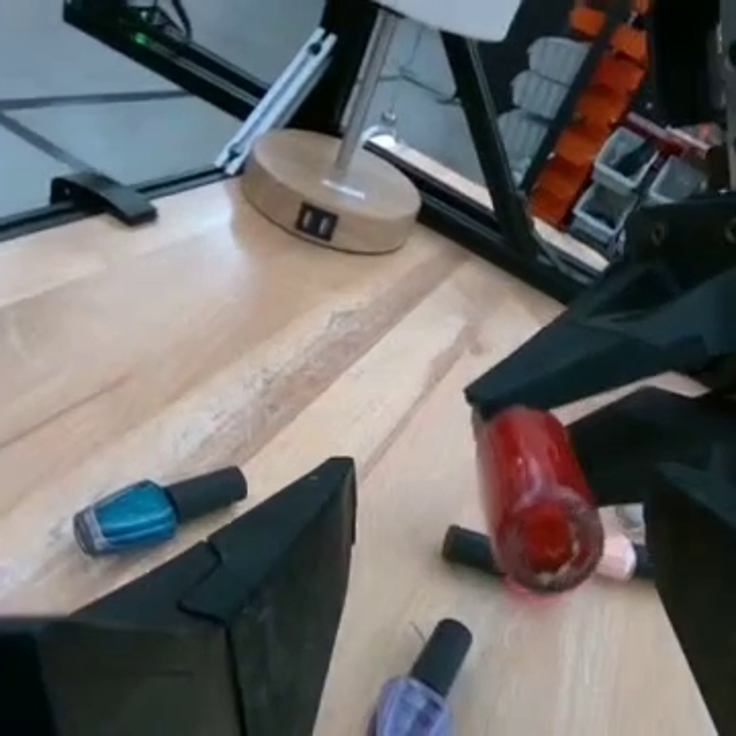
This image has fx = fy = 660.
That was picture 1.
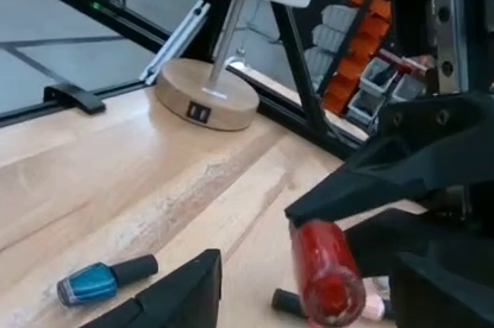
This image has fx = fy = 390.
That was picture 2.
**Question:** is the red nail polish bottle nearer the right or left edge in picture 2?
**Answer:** right

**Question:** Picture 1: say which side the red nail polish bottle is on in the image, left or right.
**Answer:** right

